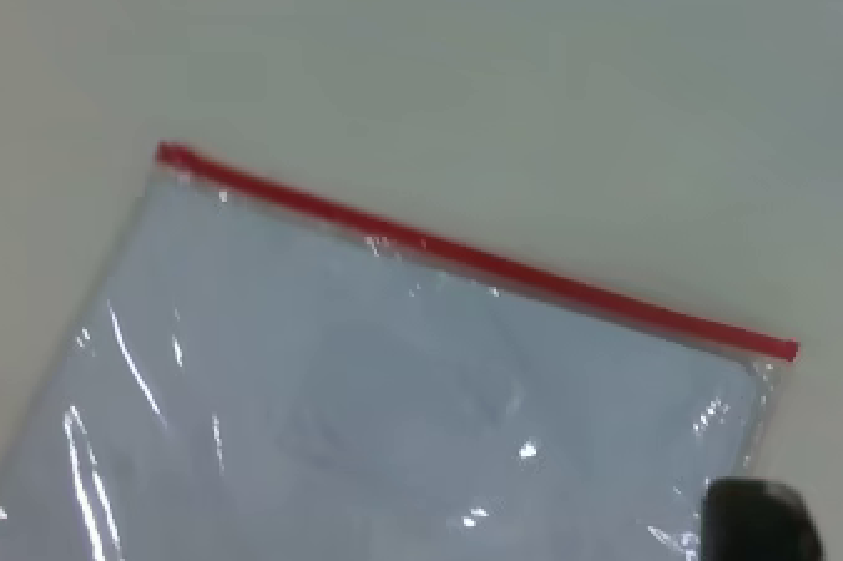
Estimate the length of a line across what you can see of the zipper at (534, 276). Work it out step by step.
True size ≈ 31.7 cm
Opposite edges: (158, 155), (792, 359)
Apparent size = √((792 − 158)² + (359 − 155)²) = 666 px
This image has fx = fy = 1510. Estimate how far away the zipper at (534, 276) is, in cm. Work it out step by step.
Distance from the camera = focal length × true size / apparent size = 1510 × 31.7 / 666 = 71.9 cm
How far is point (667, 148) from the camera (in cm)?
73.8
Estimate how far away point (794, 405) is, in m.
0.68
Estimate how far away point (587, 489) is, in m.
0.67
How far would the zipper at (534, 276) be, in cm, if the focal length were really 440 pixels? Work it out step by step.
Distance from the camera = focal length × true size / apparent size = 440 × 31.7 / 666 = 20.9 cm
